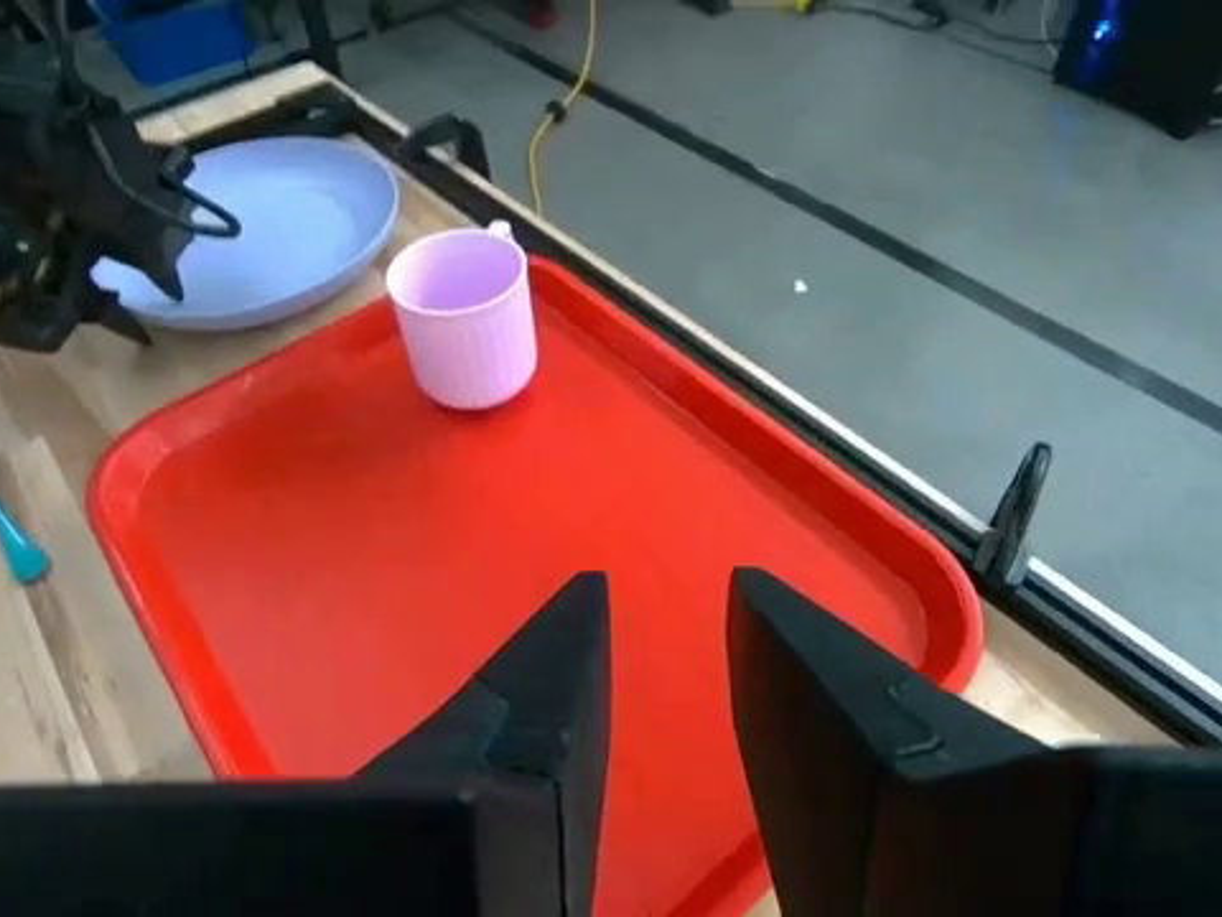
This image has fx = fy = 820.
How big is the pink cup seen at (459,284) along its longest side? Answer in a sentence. From one end to the other, the pink cup seen at (459,284) is roughly 11.4 cm.
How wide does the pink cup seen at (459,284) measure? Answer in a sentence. The real-world width of the pink cup seen at (459,284) is close to 8.0 cm.
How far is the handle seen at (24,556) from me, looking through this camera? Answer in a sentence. The scene depth at the handle seen at (24,556) is 48.6 cm.
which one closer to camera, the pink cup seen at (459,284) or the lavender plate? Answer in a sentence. Between the pink cup seen at (459,284) and the lavender plate, the one more in the foreground is the pink cup.
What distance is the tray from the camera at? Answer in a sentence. Looking through the camera, the tray is about 49.3 cm away.
